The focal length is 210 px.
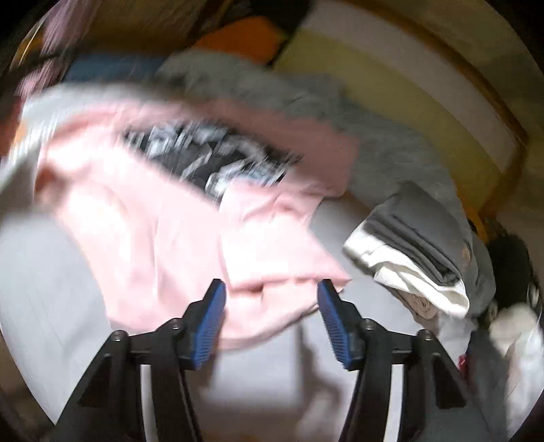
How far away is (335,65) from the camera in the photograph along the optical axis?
0.780 m

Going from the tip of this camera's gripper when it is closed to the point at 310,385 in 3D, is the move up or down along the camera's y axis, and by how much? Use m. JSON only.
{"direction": "down", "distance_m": 0.074}

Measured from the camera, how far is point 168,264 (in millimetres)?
130

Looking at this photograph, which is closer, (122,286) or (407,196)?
(122,286)

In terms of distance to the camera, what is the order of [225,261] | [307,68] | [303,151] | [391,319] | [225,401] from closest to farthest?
[225,401] → [225,261] → [391,319] → [303,151] → [307,68]

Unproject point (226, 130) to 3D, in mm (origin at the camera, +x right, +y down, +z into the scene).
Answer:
(-95, -212, 401)

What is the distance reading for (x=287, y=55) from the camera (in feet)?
2.773

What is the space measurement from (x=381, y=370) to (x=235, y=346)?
9.6cm

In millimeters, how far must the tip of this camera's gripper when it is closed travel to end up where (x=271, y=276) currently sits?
25

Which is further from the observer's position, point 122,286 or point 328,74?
point 328,74

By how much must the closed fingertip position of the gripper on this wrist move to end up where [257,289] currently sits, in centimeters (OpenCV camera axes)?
(-1.1, 0.8, 2.1)

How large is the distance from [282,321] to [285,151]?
1.326ft

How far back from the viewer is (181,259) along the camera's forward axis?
0.138 m

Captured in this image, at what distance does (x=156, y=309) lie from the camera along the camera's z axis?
10.9cm

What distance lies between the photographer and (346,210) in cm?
36.0

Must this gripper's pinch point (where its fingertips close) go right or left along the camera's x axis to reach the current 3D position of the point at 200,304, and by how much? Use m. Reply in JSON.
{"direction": "left", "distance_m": 0.035}

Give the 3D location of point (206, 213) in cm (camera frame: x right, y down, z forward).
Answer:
(-5.9, -1.5, 18.5)

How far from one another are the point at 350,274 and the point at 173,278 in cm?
18.5

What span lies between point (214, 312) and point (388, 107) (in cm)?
112.0

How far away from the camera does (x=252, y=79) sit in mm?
616

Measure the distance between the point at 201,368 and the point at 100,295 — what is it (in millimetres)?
81

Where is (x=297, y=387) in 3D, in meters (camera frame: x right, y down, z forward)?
(0.018, 0.108, 0.113)

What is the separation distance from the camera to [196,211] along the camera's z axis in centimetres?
18.0

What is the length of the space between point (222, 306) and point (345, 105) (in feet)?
3.296

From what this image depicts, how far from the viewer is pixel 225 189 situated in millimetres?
226

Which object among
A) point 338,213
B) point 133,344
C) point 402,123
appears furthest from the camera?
point 402,123

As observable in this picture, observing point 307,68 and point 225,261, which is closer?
point 225,261
